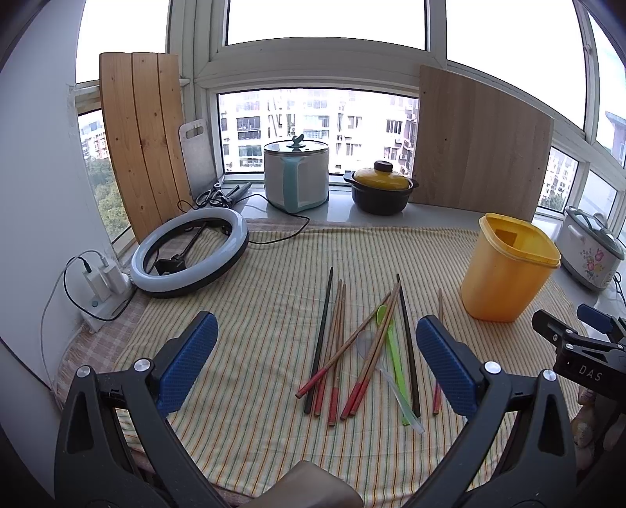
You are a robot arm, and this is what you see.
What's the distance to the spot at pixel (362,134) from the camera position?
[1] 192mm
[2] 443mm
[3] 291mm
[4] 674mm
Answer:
4
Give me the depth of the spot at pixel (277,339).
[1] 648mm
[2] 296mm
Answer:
2
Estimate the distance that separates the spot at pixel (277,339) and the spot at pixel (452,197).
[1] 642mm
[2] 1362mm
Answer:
1
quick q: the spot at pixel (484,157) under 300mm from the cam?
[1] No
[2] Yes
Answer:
1
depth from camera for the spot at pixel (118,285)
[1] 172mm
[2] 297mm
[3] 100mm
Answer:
2
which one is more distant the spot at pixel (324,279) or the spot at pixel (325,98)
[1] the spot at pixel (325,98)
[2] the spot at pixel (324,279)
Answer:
1
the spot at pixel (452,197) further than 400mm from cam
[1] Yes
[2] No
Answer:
1
